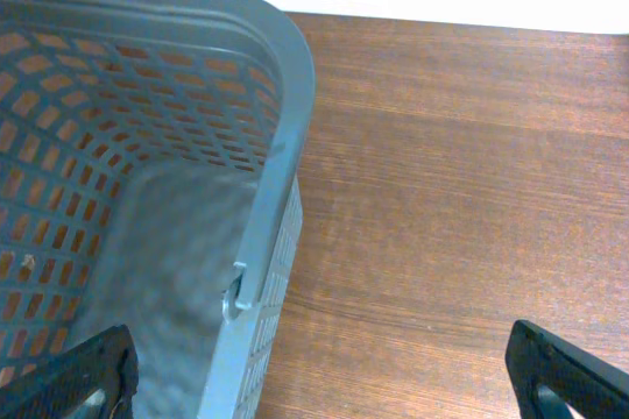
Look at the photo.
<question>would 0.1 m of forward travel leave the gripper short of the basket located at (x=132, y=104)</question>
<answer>Yes</answer>
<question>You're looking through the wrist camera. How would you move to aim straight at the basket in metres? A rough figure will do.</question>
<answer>Left 0.18 m; up 0.01 m</answer>
